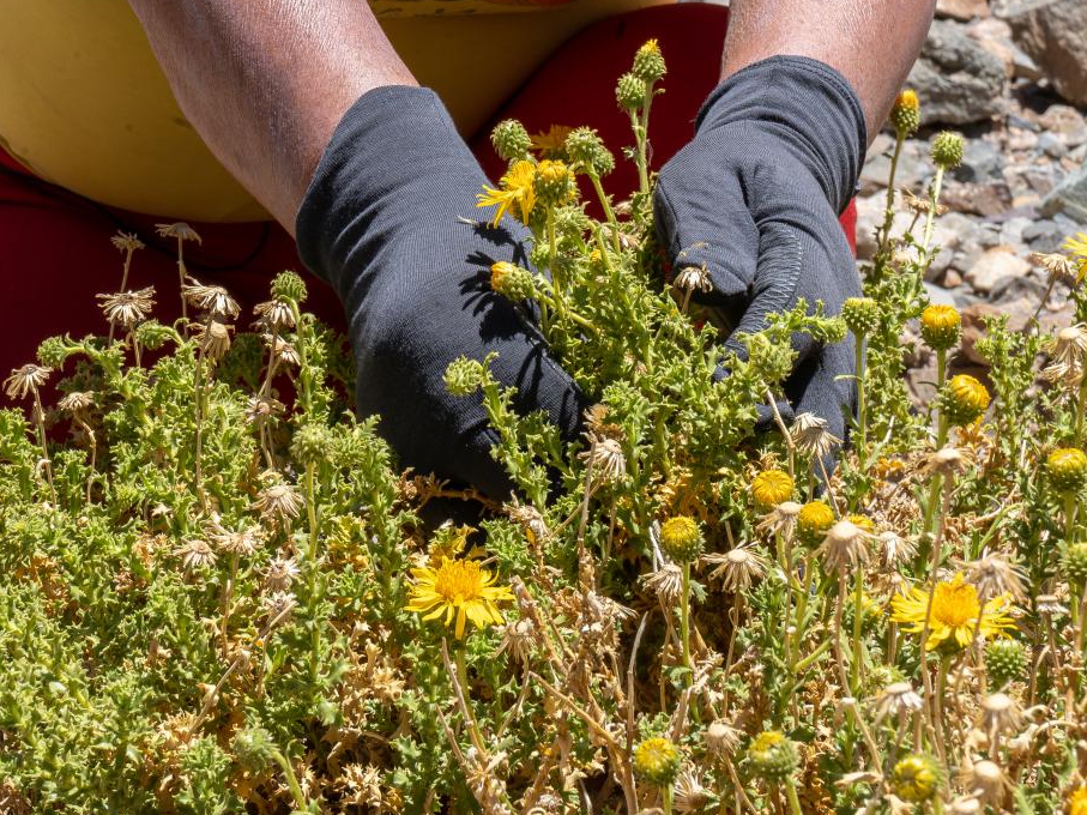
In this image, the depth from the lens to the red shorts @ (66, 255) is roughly 1.36 meters.
